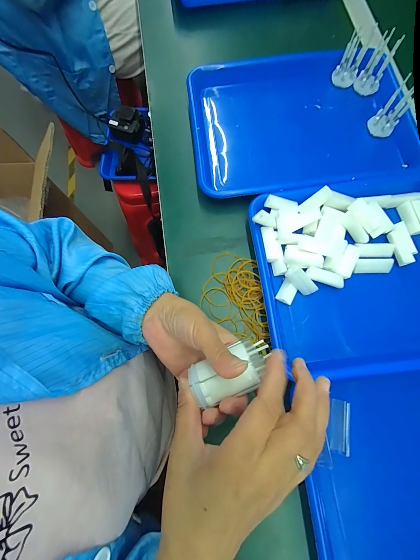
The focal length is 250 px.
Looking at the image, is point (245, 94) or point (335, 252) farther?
point (245, 94)

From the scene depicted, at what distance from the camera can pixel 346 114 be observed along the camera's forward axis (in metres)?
0.413

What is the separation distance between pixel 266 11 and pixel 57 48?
2.101ft

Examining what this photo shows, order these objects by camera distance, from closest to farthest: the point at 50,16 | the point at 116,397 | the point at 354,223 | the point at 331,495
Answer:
the point at 116,397
the point at 331,495
the point at 354,223
the point at 50,16

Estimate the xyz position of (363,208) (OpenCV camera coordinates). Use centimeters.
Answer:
(20.6, -9.6, 33.4)

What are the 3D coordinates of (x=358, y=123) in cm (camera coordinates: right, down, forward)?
(24.3, -25.7, 40.8)

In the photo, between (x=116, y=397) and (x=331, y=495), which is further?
(x=331, y=495)

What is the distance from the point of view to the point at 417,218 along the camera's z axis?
33.8cm

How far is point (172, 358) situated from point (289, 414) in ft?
0.389

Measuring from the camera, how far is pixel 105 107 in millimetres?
941

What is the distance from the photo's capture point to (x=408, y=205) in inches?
13.50

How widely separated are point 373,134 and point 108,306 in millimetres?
467

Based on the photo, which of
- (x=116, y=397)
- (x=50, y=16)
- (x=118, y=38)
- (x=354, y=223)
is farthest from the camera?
(x=118, y=38)

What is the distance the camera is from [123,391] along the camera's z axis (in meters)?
0.261

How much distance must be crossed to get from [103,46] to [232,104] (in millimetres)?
651

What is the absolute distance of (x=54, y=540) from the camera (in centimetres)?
17.1

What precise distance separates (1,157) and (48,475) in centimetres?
77.1

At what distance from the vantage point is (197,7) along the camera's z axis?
0.476 metres

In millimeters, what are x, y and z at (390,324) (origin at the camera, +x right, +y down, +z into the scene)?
(230, 56, 316)

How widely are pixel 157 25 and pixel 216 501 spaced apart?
2.257ft

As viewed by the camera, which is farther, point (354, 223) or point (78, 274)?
point (354, 223)

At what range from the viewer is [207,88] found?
0.417 meters

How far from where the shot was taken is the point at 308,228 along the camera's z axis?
0.338m
